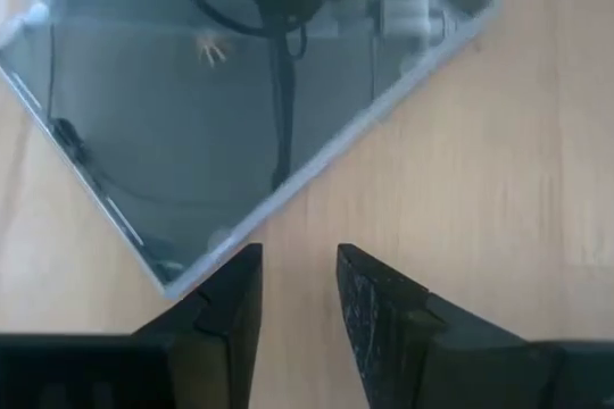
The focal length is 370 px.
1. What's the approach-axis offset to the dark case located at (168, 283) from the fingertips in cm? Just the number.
1.1
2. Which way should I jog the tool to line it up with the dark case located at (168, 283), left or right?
left
